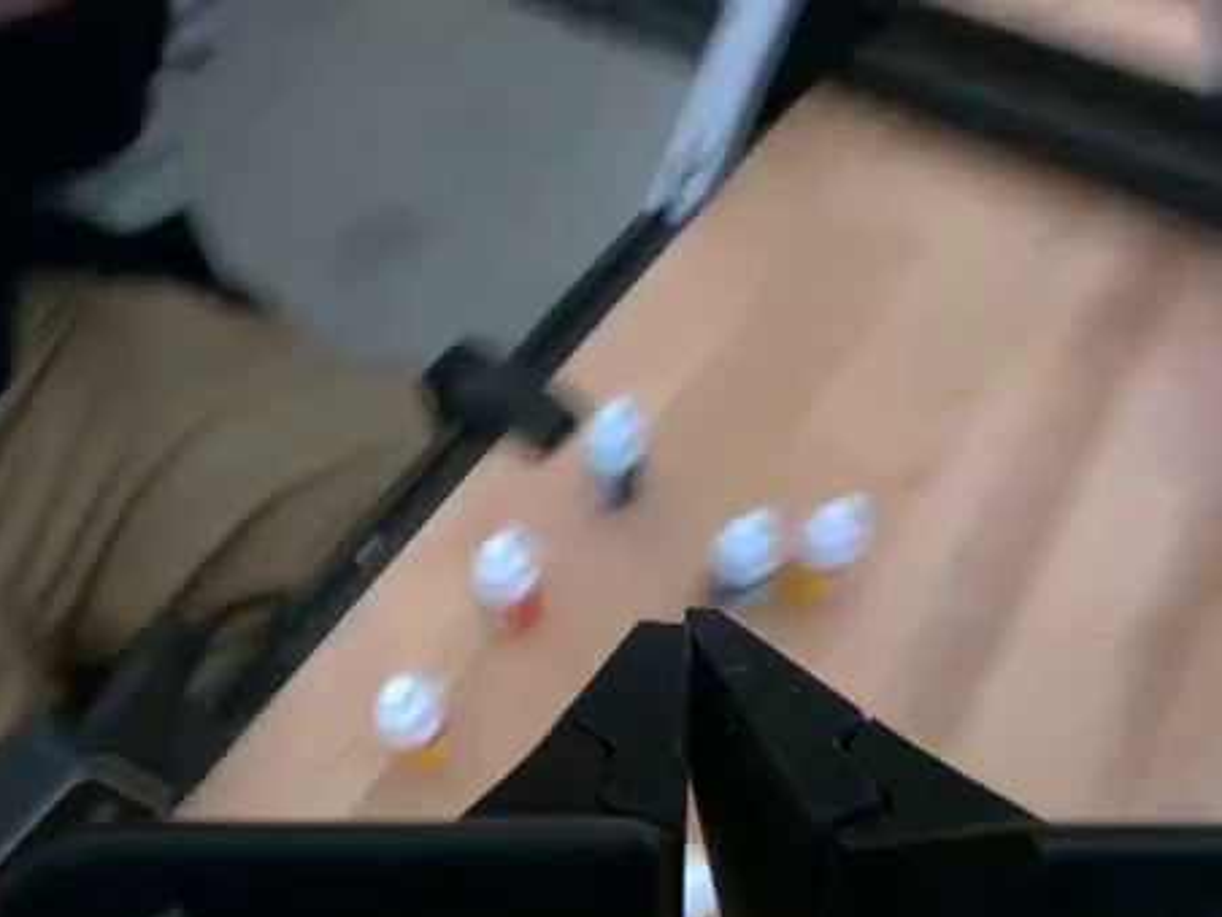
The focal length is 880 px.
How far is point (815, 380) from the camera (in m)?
0.33
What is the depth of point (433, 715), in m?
0.24
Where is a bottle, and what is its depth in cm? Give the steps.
Location: (412, 707)
Edges: (374, 722), (447, 722)
Size in pixels = 447 - 374 = 73 px
Real size ≈ 2.0 cm
Depth = focal length * real size / size in pixels = 880 * 2.0 / 73 = 24.1 cm
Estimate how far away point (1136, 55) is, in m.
0.39
